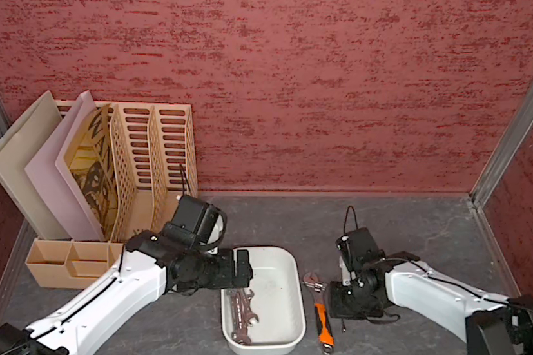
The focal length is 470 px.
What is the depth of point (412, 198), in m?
1.227
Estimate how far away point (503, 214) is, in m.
1.172
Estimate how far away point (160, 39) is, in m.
0.936
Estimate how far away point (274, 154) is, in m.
1.172
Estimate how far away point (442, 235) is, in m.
1.151
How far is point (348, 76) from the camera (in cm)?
100.6
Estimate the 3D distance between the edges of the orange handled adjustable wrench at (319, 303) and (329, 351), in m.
0.106
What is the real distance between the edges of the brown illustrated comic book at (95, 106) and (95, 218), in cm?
24.0
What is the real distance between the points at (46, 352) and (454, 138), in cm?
104.1
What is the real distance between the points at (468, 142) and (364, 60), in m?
0.372
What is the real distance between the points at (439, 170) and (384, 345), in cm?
51.7
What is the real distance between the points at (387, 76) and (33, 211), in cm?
79.6
